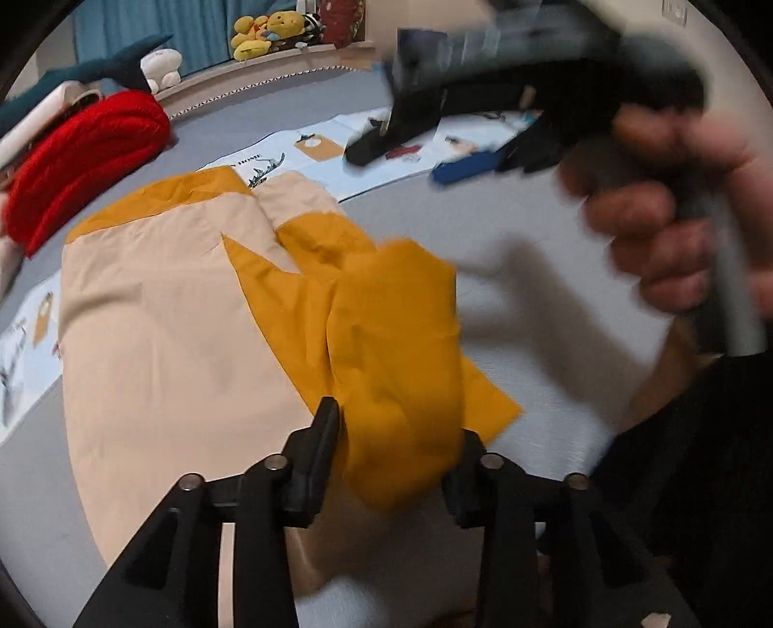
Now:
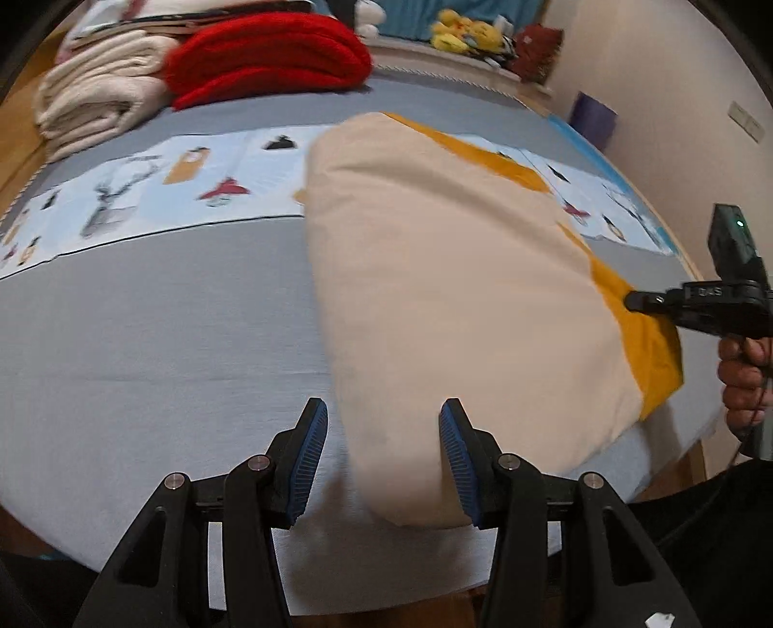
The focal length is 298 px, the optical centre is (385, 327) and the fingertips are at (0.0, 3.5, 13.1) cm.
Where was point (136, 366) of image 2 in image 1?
[68, 522]
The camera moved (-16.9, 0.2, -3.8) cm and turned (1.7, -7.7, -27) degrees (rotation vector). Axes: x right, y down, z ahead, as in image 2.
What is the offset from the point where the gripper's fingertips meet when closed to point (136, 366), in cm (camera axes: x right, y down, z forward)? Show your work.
Match in image 1: (68, 522)
Lens distortion: too large to triangulate
Estimated depth ≈ 20.3 cm
Right of the camera ≈ -23.1 cm
Down from the camera ≈ 3.6 cm
From the fingertips = (right, down, depth) - fingertips = (-23.1, 3.6, 20.3) - (0.0, 3.5, 13.1) = (-23.1, 0.1, 7.2) cm
Would closing now pinch that exact spot? no
